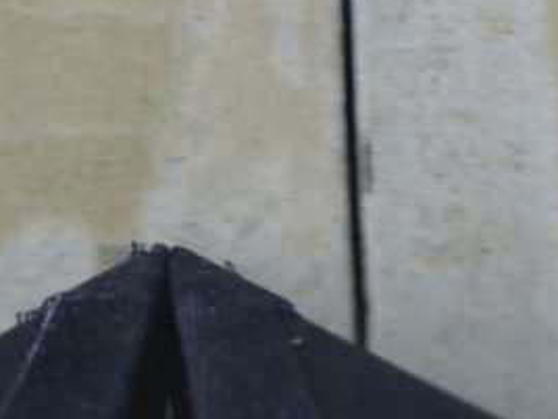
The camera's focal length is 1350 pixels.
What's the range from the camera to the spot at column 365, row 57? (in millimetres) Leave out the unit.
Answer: 203
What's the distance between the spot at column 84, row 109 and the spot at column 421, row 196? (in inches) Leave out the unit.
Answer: 2
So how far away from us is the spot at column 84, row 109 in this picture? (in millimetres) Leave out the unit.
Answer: 194
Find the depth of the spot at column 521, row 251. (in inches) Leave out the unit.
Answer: 7
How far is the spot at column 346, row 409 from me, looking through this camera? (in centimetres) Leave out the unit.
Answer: 11
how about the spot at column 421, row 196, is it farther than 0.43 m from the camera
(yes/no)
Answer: no
